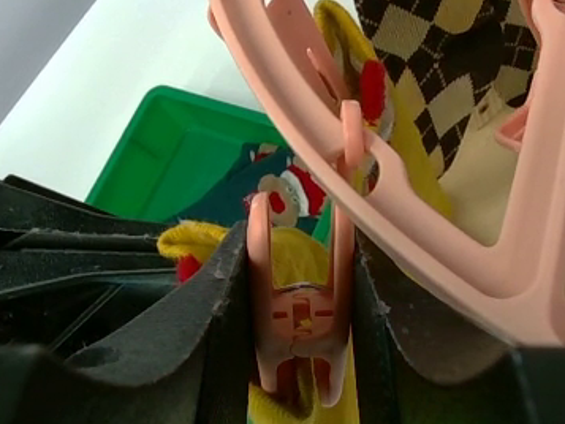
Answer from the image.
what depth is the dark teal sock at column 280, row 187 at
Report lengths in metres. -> About 0.566 metres.
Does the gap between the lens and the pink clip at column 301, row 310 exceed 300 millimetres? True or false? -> False.
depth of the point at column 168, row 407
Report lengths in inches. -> About 2.2 inches.
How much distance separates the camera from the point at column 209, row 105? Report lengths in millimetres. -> About 585 millimetres.
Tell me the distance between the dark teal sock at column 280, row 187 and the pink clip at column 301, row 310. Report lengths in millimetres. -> About 440 millimetres.
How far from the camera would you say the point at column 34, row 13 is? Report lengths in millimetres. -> About 815 millimetres.
